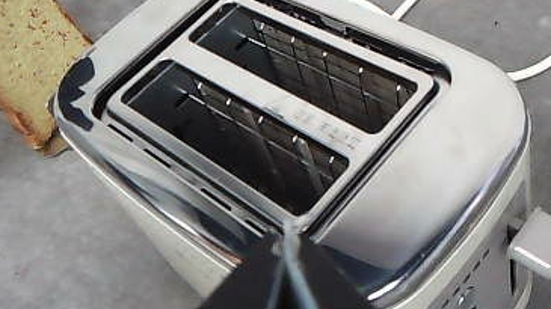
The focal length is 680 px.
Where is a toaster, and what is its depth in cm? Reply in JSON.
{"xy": [301, 131], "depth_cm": 32.2}
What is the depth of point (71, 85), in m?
0.388
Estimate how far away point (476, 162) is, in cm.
29.1
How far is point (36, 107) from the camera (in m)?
0.595
